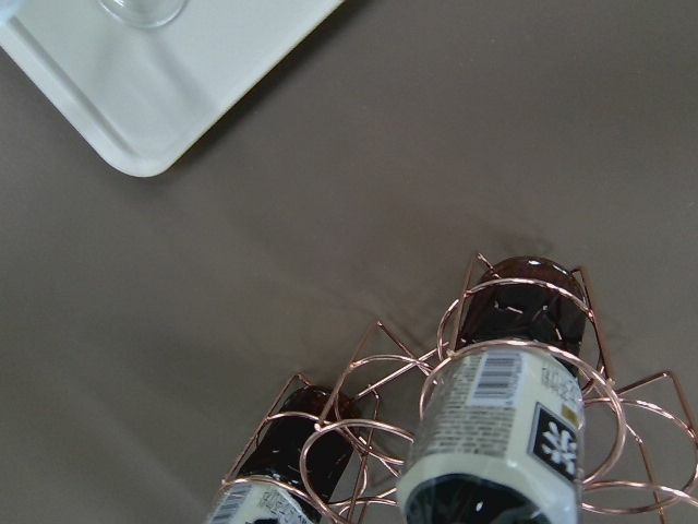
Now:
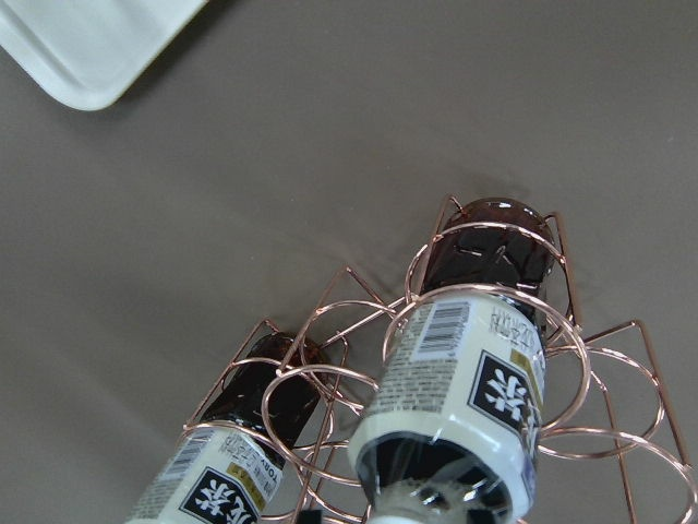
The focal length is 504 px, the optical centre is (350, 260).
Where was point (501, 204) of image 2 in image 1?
[530, 262]
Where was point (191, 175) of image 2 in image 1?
[233, 234]
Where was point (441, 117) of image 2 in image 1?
[469, 179]
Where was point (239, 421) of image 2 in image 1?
[276, 476]
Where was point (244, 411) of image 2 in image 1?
[280, 465]
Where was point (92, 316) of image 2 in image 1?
[130, 370]
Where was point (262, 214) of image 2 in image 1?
[298, 270]
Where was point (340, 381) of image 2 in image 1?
[373, 435]
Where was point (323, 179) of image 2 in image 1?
[357, 237]
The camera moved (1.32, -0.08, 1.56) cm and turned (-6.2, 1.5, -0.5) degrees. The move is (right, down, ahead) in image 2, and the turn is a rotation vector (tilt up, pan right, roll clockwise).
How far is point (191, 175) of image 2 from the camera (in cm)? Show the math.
Match in image 1: (233, 234)
Lens distortion: small
With the camera's turn undone = (233, 234) rotated by (6.2, -1.5, 0.5) degrees = (218, 177)
Parallax in x = 218 - 191 = 27 px
Pixels from centre = 218 - 350 = -132 px
Depth = (focal length · move right - pixels from centre · move ahead) / parallax = (504 · 1.32 - (-132) · 1.56) / 27 = (665.28 - (-205.92)) / 27 = 871.2 / 27 = 32.3 cm
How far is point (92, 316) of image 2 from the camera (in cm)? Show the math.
Match in image 1: (130, 370)
Lens distortion: small
With the camera's turn undone = (130, 370) rotated by (6.2, -1.5, 0.5) degrees = (117, 313)
Parallax in x = 117 - 92 = 25 px
Pixels from centre = 117 - 350 = -233 px
Depth = (focal length · move right - pixels from centre · move ahead) / parallax = (504 · 1.32 - (-233) · 1.56) / 25 = (665.28 - (-363.48)) / 25 = 1028.76 / 25 = 41.2 cm
